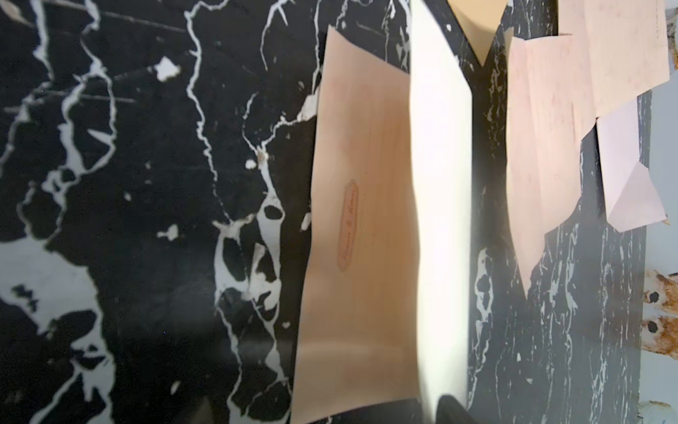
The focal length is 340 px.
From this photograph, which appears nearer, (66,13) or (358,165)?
(66,13)

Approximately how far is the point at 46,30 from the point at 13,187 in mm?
34

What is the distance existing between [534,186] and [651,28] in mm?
274

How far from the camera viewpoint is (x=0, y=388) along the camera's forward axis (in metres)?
0.071

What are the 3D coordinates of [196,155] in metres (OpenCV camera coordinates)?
(-0.042, -0.016, 0.099)

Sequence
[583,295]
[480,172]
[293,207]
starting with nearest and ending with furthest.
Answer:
[293,207]
[480,172]
[583,295]

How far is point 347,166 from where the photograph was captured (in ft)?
0.456

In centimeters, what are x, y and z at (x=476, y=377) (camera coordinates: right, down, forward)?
(8.4, 9.6, 21.3)

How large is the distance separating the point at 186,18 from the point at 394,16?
3.86 inches

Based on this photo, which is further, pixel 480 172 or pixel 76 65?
pixel 480 172

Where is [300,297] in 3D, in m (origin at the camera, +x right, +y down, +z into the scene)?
(-0.014, 0.029, 0.124)

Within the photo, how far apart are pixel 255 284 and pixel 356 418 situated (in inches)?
2.98

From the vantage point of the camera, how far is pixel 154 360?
91 mm

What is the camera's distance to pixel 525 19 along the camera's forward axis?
10.23 inches

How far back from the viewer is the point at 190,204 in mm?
98

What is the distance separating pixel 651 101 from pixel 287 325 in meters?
0.824

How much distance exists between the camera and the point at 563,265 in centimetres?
32.1

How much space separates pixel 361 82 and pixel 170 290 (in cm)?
10.4

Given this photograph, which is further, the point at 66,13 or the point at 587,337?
the point at 587,337

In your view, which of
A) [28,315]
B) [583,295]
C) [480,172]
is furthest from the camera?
[583,295]

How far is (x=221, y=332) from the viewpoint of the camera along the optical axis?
0.104 m

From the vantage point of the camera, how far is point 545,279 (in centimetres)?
28.9

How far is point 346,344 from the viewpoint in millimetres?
139
